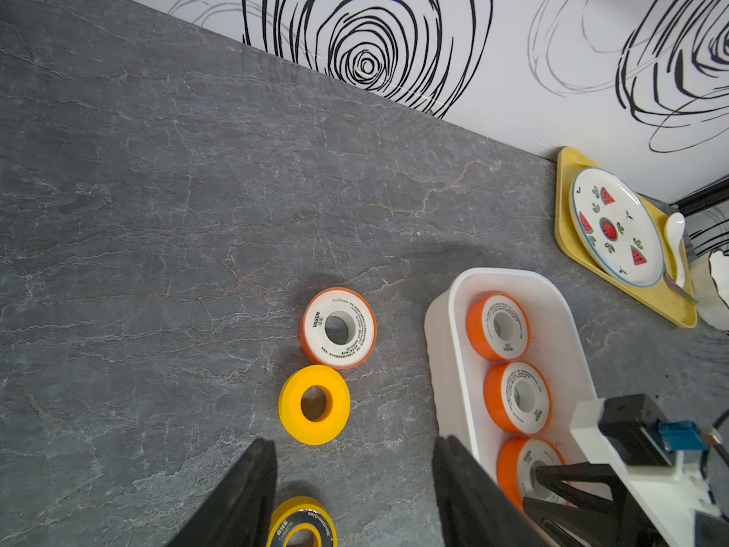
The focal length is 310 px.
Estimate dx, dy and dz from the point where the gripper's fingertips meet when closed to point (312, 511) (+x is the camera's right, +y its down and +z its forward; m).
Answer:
(-0.037, 0.120, 0.137)

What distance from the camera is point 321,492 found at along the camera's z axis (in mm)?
253

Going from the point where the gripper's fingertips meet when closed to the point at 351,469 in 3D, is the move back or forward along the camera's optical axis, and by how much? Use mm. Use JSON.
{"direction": "forward", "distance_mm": 173}

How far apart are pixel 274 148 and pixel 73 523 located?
336 millimetres

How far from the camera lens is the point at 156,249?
0.265m

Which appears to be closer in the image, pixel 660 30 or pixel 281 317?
pixel 281 317

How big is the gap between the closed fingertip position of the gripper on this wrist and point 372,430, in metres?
0.209

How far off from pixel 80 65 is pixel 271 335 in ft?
1.019

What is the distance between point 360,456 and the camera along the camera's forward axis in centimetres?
27.3

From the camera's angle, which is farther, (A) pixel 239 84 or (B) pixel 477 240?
(B) pixel 477 240

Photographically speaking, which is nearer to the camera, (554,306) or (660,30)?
(554,306)

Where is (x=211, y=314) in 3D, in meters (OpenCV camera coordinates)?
(-0.135, 0.034, 0.265)

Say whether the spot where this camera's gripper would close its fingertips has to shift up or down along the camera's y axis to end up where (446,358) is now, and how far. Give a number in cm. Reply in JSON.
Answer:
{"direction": "down", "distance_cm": 2.2}

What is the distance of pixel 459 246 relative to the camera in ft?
1.322

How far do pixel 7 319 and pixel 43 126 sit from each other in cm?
16.2

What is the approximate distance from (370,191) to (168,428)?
299 millimetres

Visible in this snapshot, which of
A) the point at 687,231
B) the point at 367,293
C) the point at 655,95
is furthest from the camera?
the point at 687,231

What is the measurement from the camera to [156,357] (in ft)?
0.784

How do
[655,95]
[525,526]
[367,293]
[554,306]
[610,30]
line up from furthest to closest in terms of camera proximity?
[655,95]
[610,30]
[554,306]
[367,293]
[525,526]

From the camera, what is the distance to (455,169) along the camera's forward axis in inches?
17.71

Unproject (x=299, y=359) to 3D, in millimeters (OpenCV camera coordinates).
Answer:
(-60, 75, 281)

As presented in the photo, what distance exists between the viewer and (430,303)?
323 mm

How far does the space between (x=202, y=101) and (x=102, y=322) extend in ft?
0.767

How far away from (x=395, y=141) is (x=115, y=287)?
1.161ft

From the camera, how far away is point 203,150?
0.311 m

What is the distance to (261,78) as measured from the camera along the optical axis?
0.369 meters

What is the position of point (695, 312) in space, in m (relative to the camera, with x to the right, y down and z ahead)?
(0.564, 0.061, 0.539)
